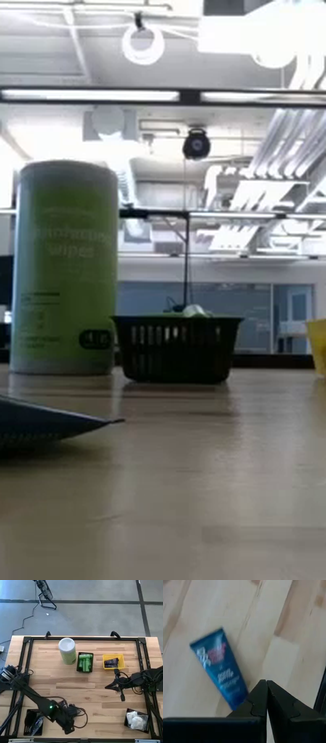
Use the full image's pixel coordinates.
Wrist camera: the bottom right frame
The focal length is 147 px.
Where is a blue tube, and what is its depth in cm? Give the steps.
Pixel: (220, 668)
Edges: (210, 678), (237, 664)
Size in pixels = √((237 - 210)² + (678 - 664)²) = 30 px
True size ≈ 3.4 cm
Depth = focal length × true size / size in pixels = 147 × 3.4 / 30 = 16.7 cm
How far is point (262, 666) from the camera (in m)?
0.198
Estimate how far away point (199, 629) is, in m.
0.181
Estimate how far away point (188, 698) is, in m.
0.176
